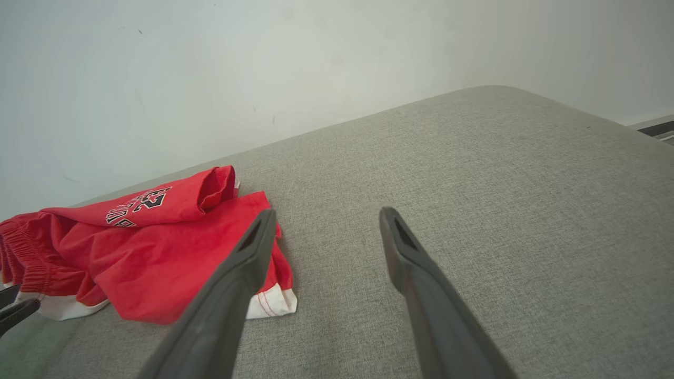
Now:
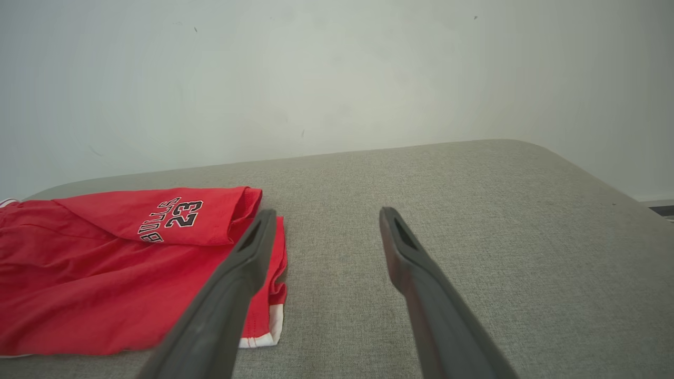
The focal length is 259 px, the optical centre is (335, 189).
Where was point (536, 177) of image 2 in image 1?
[508, 115]
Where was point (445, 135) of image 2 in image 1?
[417, 94]
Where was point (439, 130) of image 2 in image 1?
[411, 90]
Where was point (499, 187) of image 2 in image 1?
[471, 132]
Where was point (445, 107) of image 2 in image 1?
[412, 65]
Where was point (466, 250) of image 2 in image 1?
[443, 198]
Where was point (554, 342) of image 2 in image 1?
[538, 270]
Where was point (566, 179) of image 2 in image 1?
[538, 112]
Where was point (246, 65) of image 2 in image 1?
[200, 57]
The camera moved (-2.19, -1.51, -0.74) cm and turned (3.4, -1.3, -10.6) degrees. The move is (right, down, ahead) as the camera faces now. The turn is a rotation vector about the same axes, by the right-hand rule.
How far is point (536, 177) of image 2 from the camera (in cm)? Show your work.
Same point in image 1: (508, 115)
Lens distortion: small
Without the rotation = (508, 115) rotated by (-3.4, 1.3, 10.6) degrees = (524, 164)
Disparity in y = 164 - 177 = -13 px
Pixels from centre = 164 - 189 = -25 px
Depth = (focal length × move down - pixels from centre × move ahead) / disparity = (259 × (-1.51) - (-25) × (-0.74)) / (-13) = (-391.09 - 18.5) / (-13) = -409.59 / (-13) = 31.5 cm
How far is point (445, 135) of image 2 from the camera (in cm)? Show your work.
Same point in image 1: (417, 94)
Lens distortion: small
Without the rotation = (417, 94) rotated by (-3.4, 1.3, 10.6) degrees = (437, 127)
Disparity in x = 437 - 445 = -8 px, too small to triangulate
Estimated depth ≈ 58.2 cm
